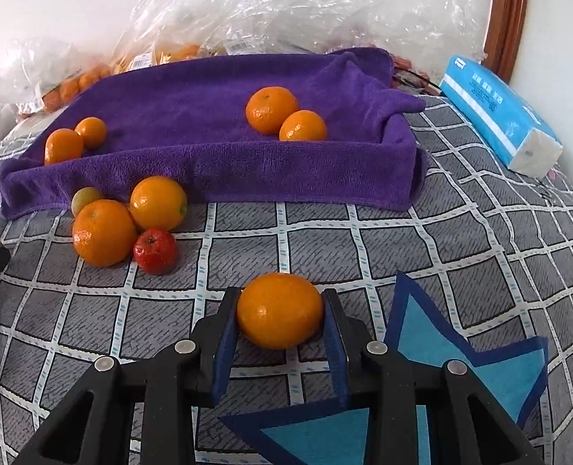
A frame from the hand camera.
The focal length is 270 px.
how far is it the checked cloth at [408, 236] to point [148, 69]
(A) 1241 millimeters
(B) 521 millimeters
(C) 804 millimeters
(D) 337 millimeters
D
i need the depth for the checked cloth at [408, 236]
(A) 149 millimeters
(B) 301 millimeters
A
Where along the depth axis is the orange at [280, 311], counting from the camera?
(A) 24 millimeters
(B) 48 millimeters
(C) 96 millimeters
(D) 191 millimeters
C
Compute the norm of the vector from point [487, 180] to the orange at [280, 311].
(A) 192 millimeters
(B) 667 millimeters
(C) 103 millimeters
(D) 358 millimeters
A
